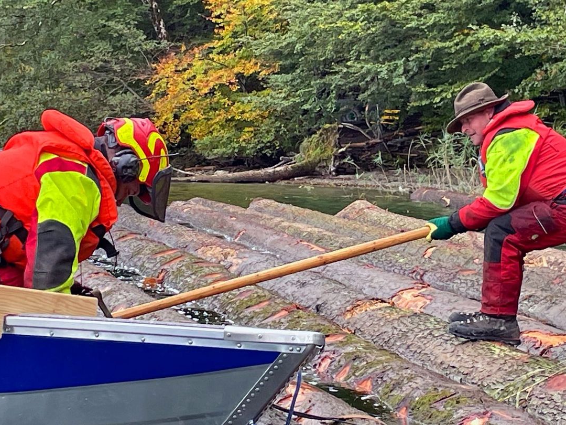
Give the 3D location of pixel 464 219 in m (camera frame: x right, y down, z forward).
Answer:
(1.12, 0.04, 4.84)

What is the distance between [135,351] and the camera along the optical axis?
286cm

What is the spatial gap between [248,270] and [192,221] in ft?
13.9

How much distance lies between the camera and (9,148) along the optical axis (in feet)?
11.1

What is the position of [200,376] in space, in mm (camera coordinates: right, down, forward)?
(-311, 620, 2928)

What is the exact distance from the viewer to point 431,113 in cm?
2113

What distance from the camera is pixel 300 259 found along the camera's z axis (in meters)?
8.37

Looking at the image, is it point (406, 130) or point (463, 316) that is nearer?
point (463, 316)

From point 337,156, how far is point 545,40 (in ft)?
21.2

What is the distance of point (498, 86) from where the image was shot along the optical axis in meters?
20.5

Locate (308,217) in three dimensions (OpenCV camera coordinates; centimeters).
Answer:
(35, 7, 1076)

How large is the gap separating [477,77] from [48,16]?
43.0 feet

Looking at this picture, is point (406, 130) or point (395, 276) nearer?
point (395, 276)

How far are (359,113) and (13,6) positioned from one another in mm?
10856

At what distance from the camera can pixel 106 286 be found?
6.91 m

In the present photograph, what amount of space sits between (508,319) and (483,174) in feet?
3.05

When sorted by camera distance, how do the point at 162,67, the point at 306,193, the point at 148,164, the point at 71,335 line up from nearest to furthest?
1. the point at 71,335
2. the point at 148,164
3. the point at 306,193
4. the point at 162,67

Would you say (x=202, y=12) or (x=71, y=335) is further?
(x=202, y=12)

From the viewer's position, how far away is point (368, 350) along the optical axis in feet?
16.2

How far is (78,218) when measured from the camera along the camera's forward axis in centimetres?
317

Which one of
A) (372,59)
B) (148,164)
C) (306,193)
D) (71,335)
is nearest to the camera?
(71,335)

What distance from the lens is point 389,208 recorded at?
13884 mm

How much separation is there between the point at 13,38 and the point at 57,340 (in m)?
23.4
